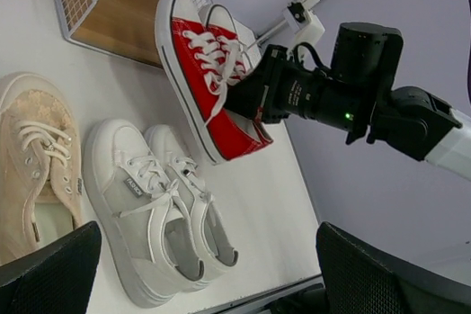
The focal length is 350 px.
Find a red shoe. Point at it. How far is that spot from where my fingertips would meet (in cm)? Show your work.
Where the fingertips would meet: pixel (207, 229), depth ≈ 14.9 cm
Red shoe: pixel (199, 72), depth ≈ 46.9 cm
Ahead = object depth - fingertip depth = 46.9 - 14.9 = 32.0 cm
Right of the fingertips ≈ -1.8 cm
Down from the fingertips ≈ -17.0 cm
Distance = √(ahead² + right² + down²) = √(32.0² + (-1.8)² + (-17.0)²) = 36.3 cm
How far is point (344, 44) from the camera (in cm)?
38.4
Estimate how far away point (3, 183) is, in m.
0.305
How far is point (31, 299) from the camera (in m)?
0.091
